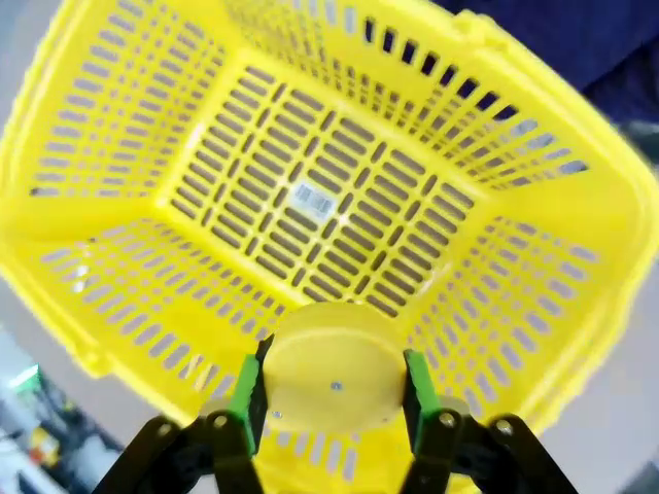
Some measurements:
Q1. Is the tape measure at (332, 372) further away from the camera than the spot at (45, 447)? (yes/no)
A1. No.

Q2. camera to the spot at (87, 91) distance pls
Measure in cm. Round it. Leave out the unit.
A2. 20

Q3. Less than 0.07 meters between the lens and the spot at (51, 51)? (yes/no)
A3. No.

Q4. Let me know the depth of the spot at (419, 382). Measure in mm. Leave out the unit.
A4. 116

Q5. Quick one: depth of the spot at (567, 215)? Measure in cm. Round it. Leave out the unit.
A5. 20

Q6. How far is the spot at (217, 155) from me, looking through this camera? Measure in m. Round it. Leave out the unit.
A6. 0.34

